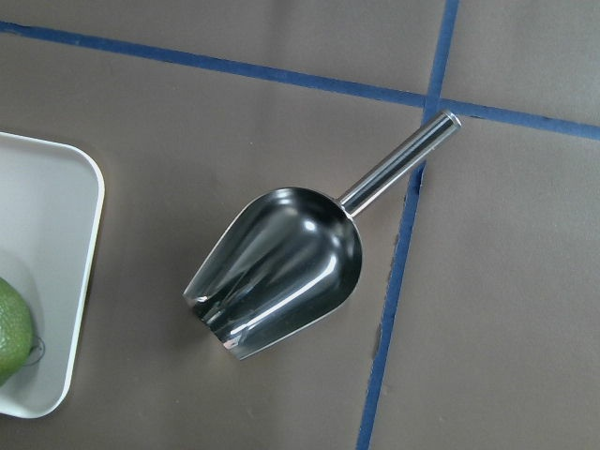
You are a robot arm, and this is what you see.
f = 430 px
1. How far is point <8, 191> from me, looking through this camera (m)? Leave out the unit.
0.354
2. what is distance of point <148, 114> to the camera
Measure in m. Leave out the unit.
0.349
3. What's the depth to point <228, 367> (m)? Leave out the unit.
0.353
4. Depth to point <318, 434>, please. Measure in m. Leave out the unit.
0.350
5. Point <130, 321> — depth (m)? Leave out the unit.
0.355
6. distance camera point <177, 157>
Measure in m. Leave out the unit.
0.349
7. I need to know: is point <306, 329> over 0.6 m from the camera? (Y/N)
N
